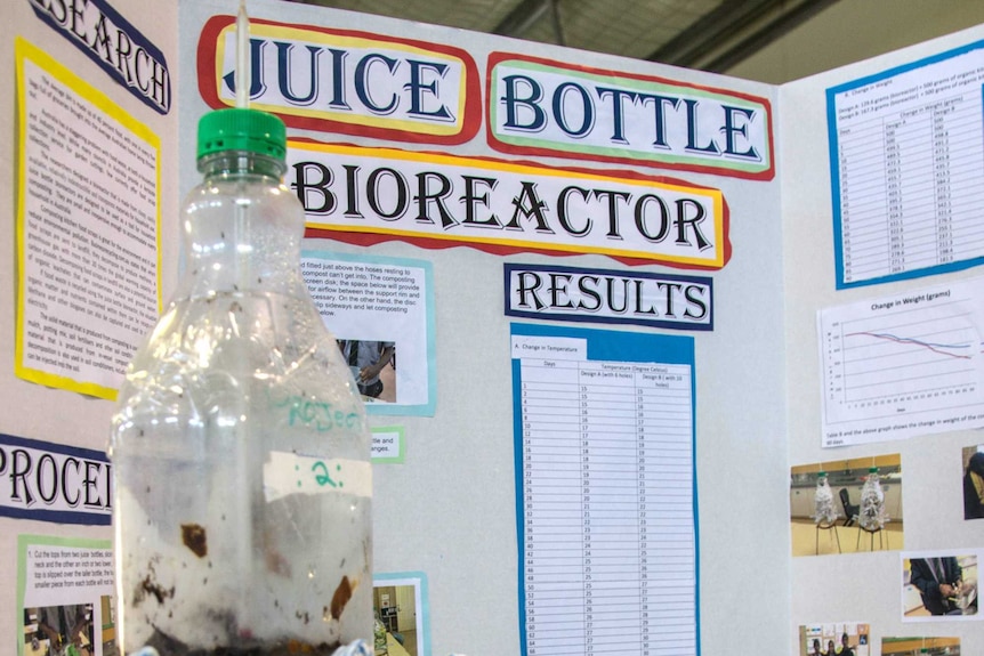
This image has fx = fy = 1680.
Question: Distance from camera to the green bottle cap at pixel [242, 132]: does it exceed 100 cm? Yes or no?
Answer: no

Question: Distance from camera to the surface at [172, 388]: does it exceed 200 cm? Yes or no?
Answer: no

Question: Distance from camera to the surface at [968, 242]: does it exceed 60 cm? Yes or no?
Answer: yes

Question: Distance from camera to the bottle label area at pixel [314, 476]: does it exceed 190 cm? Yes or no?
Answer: no

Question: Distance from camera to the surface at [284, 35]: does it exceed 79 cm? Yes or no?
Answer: yes

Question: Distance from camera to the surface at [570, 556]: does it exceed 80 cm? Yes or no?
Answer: yes

